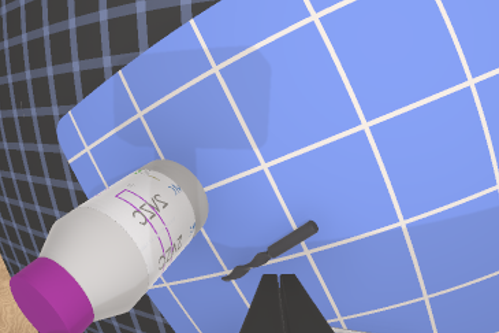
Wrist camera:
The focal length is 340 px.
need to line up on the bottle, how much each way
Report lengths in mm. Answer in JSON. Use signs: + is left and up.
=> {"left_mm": 59, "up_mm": 33}
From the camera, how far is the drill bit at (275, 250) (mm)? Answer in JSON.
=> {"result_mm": 156}
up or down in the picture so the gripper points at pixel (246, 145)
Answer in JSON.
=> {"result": "up"}
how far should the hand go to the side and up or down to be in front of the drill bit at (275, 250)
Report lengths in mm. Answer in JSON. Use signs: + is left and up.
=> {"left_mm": 1, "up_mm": 13}
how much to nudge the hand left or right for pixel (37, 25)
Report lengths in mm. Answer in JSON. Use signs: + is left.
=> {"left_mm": 145}
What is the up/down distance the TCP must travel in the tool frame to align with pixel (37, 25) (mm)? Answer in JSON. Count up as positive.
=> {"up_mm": 135}
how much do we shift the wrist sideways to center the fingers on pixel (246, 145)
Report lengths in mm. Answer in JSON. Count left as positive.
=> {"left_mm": 14}
